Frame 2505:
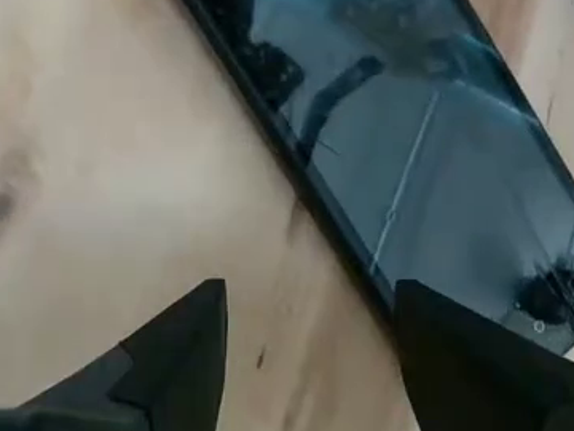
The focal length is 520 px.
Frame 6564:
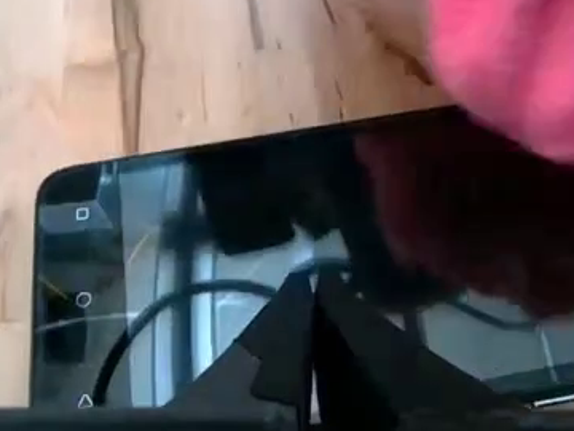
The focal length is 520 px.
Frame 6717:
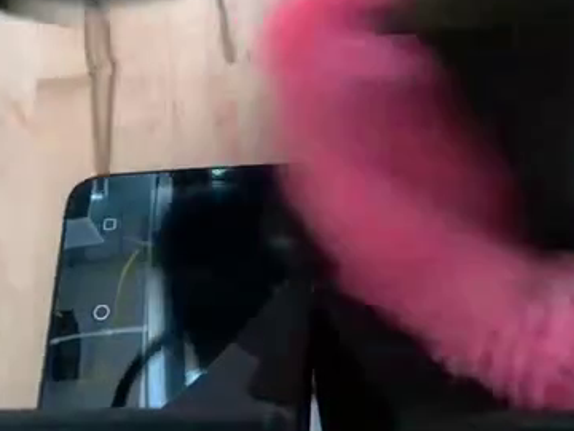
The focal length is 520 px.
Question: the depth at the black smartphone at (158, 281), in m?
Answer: 0.104 metres

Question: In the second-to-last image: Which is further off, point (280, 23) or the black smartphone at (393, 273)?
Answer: point (280, 23)

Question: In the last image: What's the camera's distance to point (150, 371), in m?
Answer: 0.097 metres

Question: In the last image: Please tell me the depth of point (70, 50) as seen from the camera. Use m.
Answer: 0.132 metres

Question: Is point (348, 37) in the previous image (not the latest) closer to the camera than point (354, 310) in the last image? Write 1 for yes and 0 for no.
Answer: 0

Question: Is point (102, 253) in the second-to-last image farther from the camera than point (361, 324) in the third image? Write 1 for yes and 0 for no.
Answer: 1

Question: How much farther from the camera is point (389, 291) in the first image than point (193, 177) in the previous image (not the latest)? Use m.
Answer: 0.032 metres

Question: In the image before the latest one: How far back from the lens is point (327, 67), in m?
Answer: 0.123 metres

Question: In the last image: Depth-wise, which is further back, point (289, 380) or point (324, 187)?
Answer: point (324, 187)

